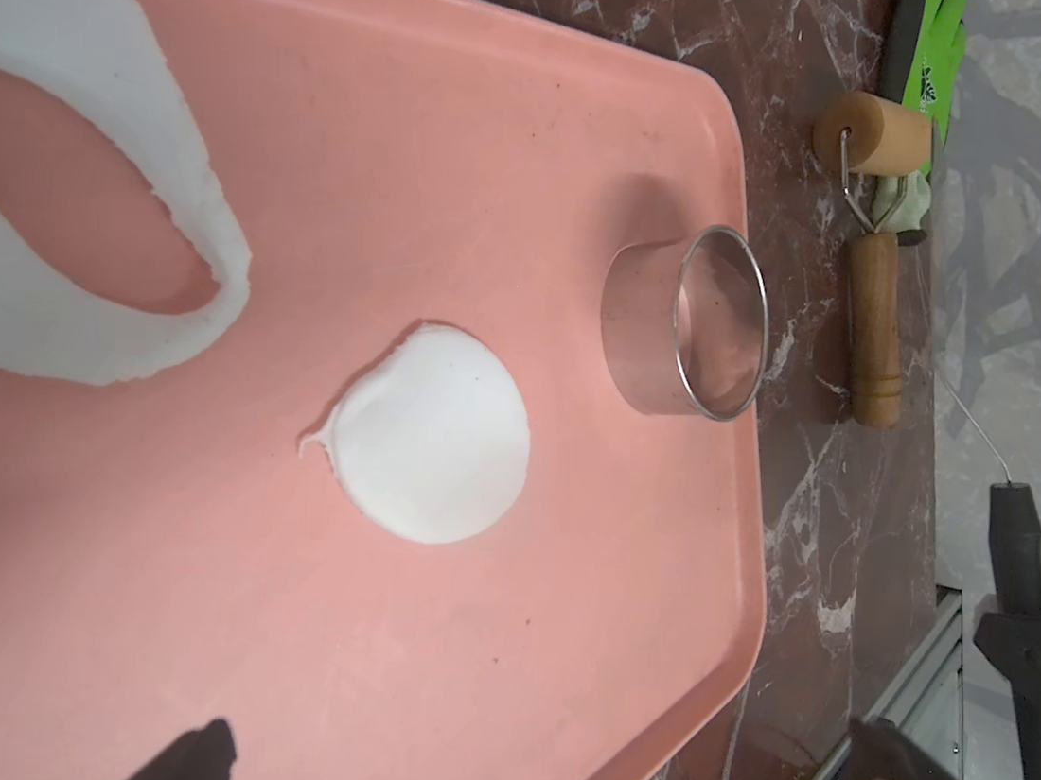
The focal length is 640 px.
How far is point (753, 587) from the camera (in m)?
0.322
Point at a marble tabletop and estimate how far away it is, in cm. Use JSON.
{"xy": [850, 525], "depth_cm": 43.3}
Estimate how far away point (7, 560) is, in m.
0.127
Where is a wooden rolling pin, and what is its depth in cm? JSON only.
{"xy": [872, 307], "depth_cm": 40.3}
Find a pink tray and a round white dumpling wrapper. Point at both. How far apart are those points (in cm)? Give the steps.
Pink tray: pixel (417, 721), depth ≈ 19.5 cm
Round white dumpling wrapper: pixel (432, 435), depth ≈ 19.0 cm
Difference across the image ≈ 8.3 cm
Depth difference = 19.5 - 19.0 = 0.5 cm
Straight-line distance = √(difference across the image² + depth difference²) = √(8.3² + 0.5²) = 8.3 cm
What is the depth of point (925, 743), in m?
0.559
